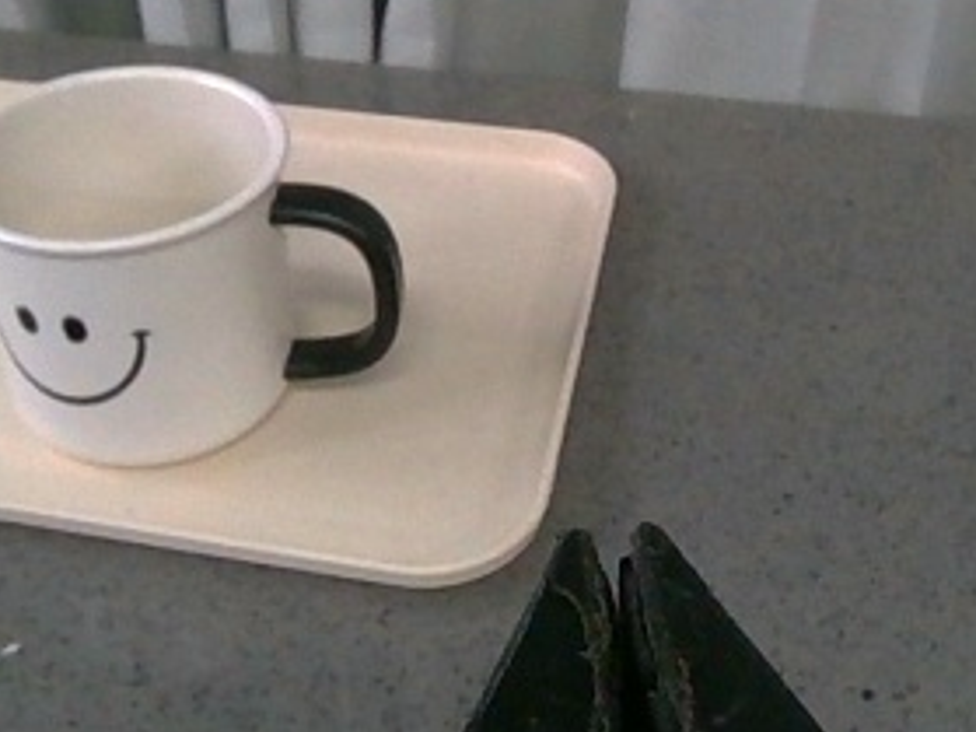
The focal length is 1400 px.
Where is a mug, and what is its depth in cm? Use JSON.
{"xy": [124, 204], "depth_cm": 43.0}
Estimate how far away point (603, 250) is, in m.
0.509
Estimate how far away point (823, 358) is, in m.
0.460
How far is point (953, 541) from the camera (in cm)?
39.3
